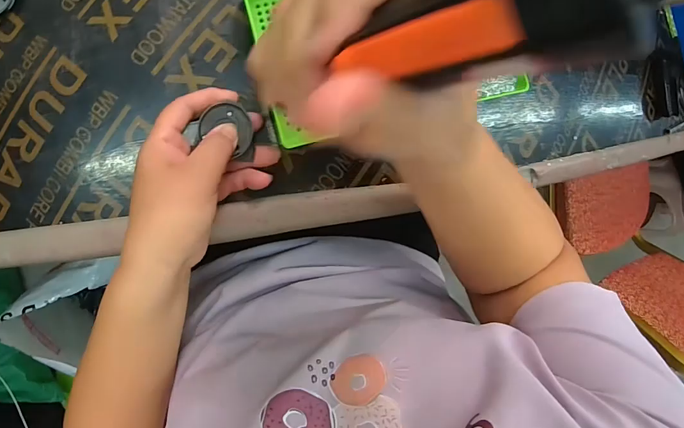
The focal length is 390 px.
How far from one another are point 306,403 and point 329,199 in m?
0.168

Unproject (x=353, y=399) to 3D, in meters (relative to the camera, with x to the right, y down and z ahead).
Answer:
(0.009, 0.115, 0.224)

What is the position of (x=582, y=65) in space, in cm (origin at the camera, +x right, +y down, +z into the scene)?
(31.2, -18.0, 40.6)

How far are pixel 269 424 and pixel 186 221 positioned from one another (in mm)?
137

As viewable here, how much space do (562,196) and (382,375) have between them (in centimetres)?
78.9

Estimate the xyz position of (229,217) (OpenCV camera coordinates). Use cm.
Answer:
(-9.1, 0.3, 31.0)

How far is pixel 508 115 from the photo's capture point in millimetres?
382

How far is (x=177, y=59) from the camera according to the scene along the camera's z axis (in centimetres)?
29.2

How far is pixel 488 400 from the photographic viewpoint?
0.187 meters

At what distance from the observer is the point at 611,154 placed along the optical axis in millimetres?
428

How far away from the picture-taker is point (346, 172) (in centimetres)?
34.0

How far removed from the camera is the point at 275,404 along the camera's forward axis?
0.217 metres

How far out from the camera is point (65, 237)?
277 mm

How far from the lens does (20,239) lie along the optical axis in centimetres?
26.3

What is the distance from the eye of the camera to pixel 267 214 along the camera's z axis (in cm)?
31.8
